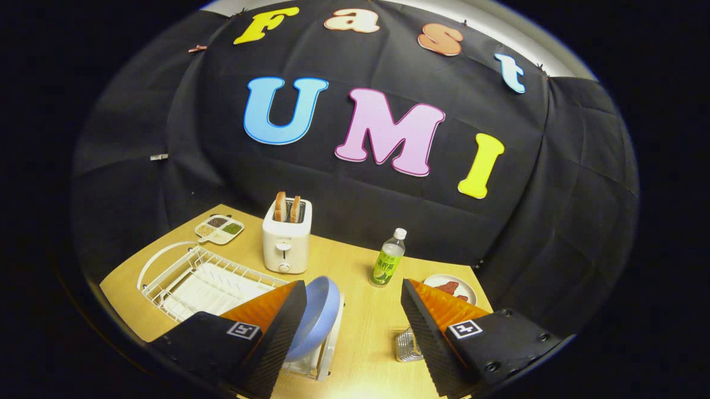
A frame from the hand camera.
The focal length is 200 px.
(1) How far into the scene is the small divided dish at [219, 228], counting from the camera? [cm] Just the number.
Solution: 54.6
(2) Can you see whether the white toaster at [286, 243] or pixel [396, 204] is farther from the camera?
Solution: pixel [396, 204]
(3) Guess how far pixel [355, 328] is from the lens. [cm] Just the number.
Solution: 34.7
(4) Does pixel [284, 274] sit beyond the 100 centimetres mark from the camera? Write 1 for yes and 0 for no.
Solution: 0
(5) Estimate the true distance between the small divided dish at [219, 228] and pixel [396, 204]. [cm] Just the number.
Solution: 64.2
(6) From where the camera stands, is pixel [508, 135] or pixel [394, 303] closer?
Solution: pixel [394, 303]
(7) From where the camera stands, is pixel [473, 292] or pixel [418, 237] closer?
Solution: pixel [473, 292]
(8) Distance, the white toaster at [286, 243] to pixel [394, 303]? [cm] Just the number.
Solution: 32.7
